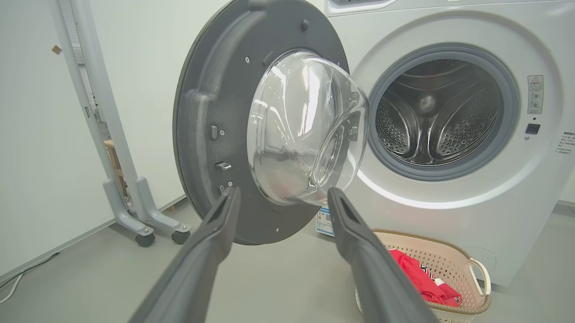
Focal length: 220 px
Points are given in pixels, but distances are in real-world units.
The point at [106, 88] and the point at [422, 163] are 97.0 centimeters apart.
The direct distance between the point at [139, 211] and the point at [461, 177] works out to 103.7 centimeters.
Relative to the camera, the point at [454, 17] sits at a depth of 39.5 centimeters.
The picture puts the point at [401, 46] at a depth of 45.8 centimeters.
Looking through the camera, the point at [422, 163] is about 57.3 centimeters away.
